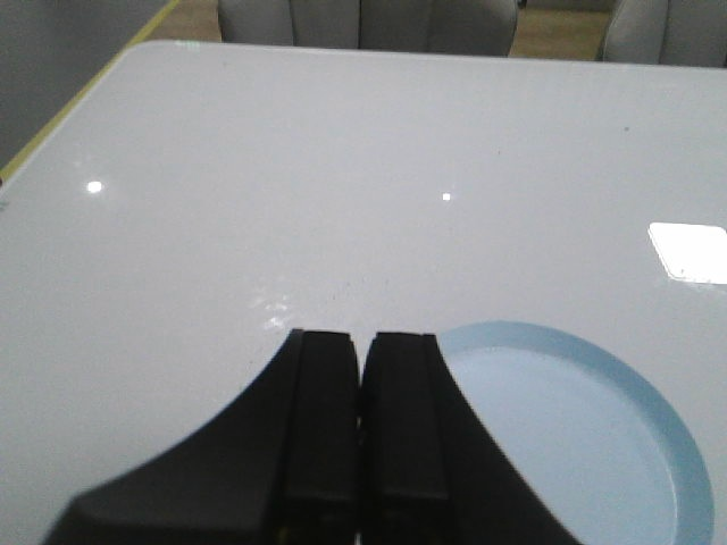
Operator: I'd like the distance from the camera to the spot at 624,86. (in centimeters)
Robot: 72.5
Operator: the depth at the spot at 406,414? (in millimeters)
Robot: 89
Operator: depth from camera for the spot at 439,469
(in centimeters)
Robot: 7.7
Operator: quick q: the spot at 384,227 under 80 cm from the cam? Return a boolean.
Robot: True
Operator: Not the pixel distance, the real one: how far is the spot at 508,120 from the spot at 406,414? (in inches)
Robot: 24.0
